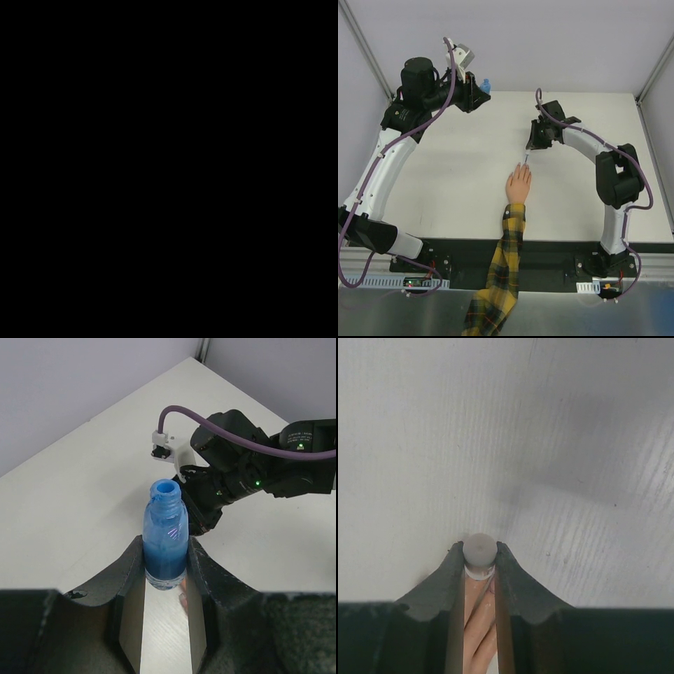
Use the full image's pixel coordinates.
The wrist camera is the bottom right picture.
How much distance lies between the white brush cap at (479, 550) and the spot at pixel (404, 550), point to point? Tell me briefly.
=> It comes to 5.4 inches.
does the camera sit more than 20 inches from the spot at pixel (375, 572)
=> no
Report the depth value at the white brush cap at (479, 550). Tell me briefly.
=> Close to 5.1 inches.
